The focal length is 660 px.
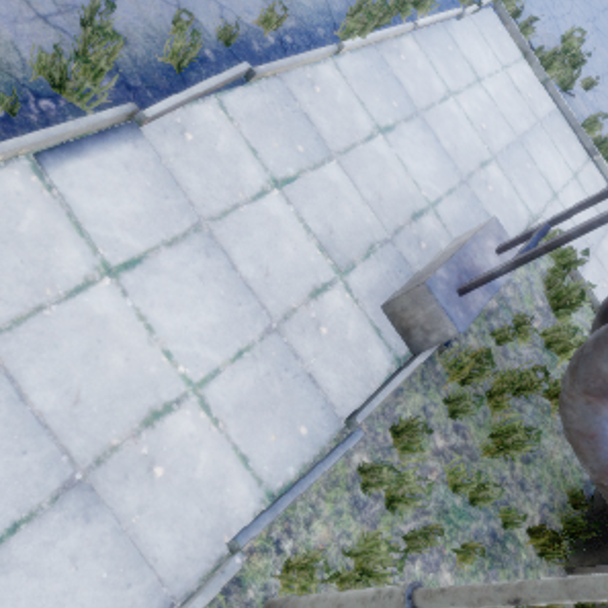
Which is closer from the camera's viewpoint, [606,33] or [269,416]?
[269,416]

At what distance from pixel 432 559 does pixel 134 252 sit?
136 inches

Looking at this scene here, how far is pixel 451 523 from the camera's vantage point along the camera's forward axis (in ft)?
18.7

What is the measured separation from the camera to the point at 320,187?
20.8 feet

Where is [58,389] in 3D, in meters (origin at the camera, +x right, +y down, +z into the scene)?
(-1.53, 0.53, 4.02)

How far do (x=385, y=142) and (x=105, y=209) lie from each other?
375 centimetres

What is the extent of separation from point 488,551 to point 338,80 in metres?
5.05

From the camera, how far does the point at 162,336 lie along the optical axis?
463cm

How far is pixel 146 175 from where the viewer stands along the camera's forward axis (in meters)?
5.05

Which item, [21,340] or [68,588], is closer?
[68,588]

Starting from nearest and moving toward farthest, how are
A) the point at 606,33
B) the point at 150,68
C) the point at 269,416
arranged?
the point at 269,416 → the point at 150,68 → the point at 606,33

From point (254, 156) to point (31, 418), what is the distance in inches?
124

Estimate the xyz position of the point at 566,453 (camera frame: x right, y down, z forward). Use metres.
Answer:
(2.87, 1.64, 7.23)

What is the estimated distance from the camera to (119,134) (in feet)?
16.5

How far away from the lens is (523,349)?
750cm

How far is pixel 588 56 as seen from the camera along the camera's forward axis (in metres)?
11.9

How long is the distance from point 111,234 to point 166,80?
173 centimetres

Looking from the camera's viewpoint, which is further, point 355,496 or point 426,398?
point 426,398

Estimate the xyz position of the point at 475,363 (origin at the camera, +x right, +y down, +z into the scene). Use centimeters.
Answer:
(170, 59, 652)

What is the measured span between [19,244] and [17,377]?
90 cm

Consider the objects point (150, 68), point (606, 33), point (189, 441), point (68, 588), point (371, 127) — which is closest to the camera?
point (68, 588)

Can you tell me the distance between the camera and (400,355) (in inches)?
242

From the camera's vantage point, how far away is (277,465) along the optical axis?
4806 mm
